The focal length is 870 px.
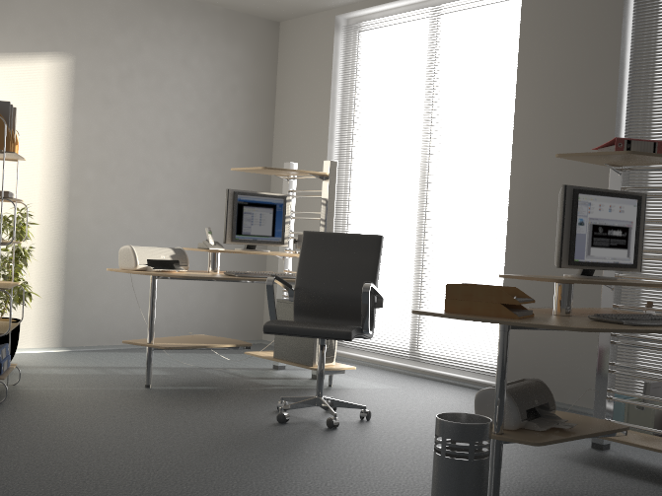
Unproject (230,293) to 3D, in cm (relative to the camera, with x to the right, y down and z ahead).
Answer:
(-91, 41, 795)

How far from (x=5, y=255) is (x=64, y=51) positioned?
1.65 m

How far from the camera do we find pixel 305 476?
12.0ft

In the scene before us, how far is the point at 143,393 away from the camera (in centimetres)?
532

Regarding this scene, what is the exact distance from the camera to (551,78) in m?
5.82

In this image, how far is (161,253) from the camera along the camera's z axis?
572 cm

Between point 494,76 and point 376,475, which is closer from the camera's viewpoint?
point 376,475

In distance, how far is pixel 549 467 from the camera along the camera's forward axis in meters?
4.02

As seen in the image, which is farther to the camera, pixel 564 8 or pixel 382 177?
pixel 382 177

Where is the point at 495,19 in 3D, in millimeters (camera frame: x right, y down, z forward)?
(1211, -1680, 6449)

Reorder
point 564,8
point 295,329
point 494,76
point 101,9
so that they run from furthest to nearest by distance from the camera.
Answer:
point 101,9 > point 494,76 > point 564,8 > point 295,329

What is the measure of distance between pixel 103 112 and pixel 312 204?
191cm

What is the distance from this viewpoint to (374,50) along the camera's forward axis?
7260 millimetres

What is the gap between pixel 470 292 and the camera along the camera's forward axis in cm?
349

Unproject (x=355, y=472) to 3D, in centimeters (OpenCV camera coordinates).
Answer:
(11, 97, 376)

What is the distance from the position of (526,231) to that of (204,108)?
3.20 m

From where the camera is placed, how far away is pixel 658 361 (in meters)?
5.22

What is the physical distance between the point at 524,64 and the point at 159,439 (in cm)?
355

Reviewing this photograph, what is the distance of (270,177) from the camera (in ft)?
26.9

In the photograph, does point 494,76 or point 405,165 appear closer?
point 494,76

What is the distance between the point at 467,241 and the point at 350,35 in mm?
2241

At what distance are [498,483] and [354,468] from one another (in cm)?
71

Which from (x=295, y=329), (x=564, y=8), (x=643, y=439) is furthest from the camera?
(x=564, y=8)
